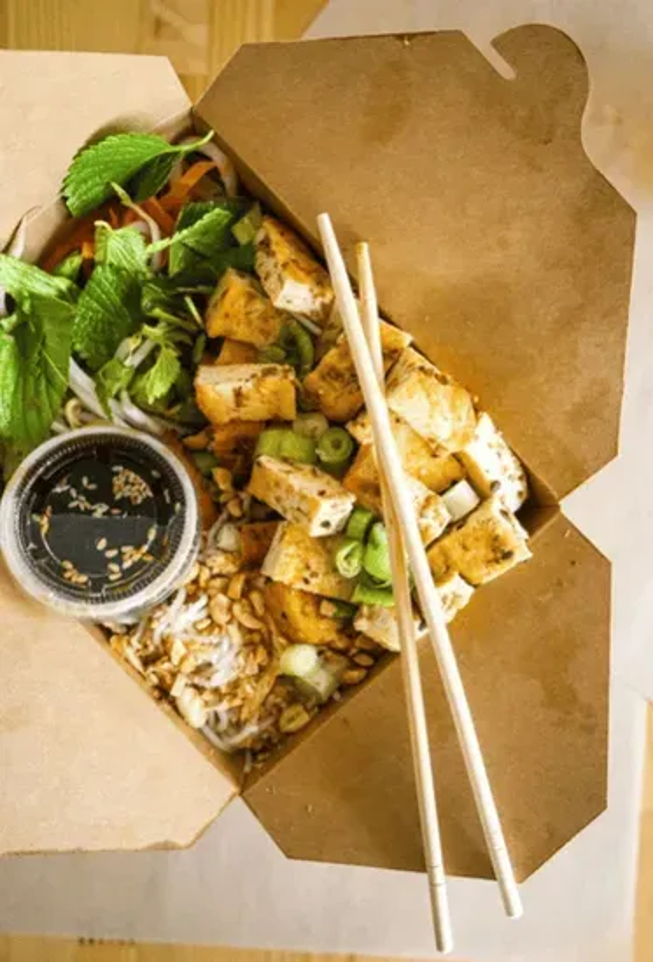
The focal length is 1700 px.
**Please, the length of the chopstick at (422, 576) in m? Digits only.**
0.218

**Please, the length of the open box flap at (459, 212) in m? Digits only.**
0.161

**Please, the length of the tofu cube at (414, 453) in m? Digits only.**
0.038

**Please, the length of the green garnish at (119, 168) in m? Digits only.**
0.052

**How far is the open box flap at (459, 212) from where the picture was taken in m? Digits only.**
0.546

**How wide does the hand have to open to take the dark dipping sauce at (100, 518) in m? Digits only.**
0.057

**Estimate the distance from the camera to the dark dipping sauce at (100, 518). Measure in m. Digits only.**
0.553

